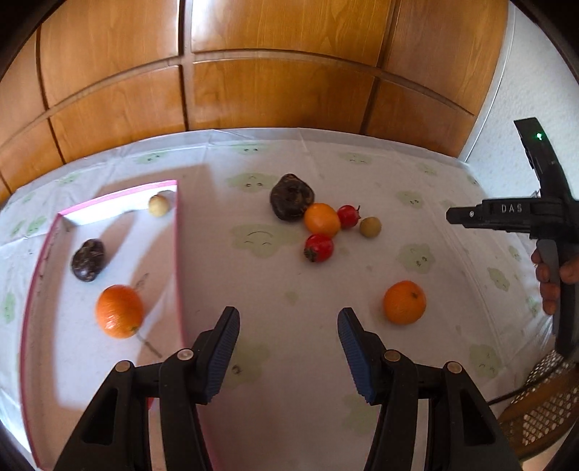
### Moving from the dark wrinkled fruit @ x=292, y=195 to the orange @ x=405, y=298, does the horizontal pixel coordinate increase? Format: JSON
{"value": "yes"}

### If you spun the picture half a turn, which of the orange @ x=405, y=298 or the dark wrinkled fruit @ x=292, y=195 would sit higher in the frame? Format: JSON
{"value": "the orange"}

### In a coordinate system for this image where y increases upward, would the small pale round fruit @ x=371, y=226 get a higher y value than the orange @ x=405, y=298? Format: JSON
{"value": "yes"}

